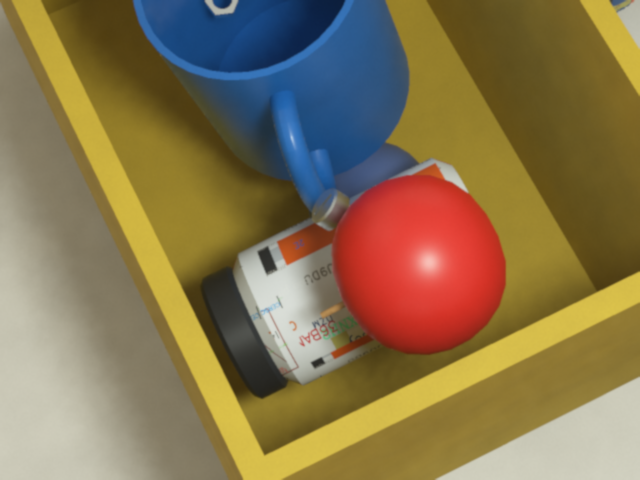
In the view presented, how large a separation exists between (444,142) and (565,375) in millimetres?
173

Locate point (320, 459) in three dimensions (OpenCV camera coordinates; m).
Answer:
(0.000, 0.074, 0.513)

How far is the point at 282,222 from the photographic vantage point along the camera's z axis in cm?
72.0

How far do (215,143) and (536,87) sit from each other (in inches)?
6.40

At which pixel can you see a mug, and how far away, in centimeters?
(312, 86), 58.6 centimeters

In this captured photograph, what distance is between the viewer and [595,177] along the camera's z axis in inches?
25.24

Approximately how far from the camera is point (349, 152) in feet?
2.139

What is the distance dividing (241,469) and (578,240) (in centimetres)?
24.9

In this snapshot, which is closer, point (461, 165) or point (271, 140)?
point (271, 140)

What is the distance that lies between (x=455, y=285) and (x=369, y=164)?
0.487 feet

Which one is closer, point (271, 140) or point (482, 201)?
point (271, 140)

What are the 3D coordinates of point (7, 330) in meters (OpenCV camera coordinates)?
(-0.145, 0.042, 0.706)

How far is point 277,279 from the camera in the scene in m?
0.613

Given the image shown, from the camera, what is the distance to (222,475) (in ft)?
2.240

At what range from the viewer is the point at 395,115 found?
661 millimetres

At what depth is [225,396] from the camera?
0.521 metres

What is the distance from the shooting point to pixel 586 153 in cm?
63.8

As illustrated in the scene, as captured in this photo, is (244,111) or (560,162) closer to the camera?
(244,111)
